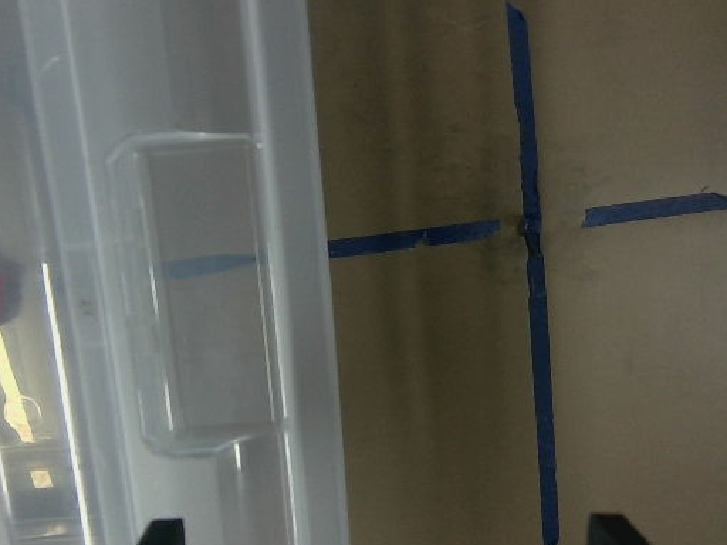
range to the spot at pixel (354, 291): 14 in
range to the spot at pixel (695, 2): 14 in
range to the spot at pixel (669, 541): 16 in
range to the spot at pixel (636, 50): 14 in
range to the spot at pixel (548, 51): 14 in
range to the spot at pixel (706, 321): 15 in
